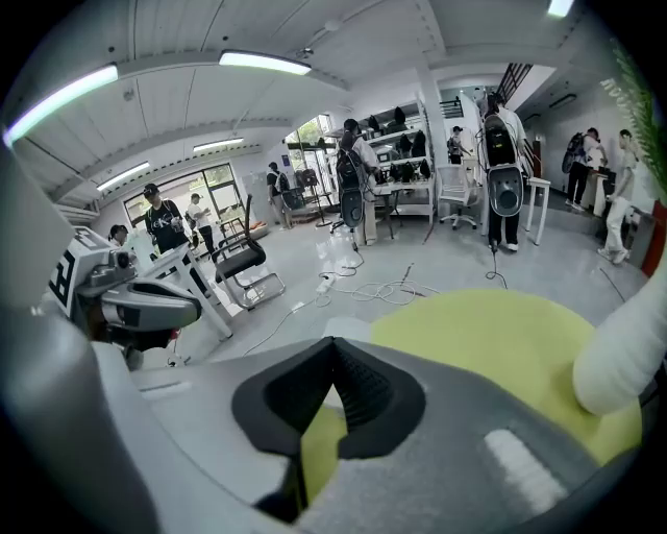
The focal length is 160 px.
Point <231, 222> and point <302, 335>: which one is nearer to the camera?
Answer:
point <302, 335>
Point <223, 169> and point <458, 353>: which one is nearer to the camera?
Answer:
point <458, 353>
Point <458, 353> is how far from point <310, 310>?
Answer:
approx. 3.8 ft
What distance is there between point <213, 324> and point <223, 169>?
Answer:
approx. 16.2 ft
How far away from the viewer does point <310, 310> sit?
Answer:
approx. 4.0 ft
